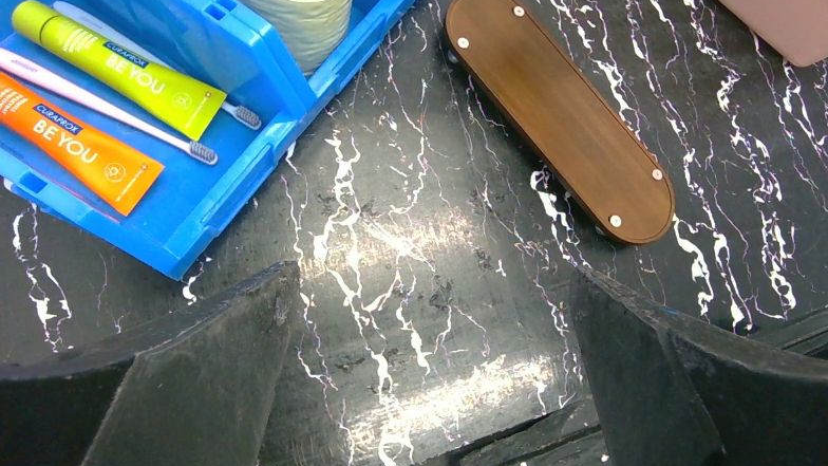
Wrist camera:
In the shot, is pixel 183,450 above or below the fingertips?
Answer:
In the shot, pixel 183,450 is below the fingertips.
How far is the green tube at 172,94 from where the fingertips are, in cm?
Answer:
The separation between the fingertips and the green tube at 172,94 measures 31.4 cm.
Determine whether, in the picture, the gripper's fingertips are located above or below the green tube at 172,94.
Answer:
In the picture, the gripper's fingertips are below the green tube at 172,94.
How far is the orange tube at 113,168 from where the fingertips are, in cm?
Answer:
The separation between the fingertips and the orange tube at 113,168 measures 30.4 cm.
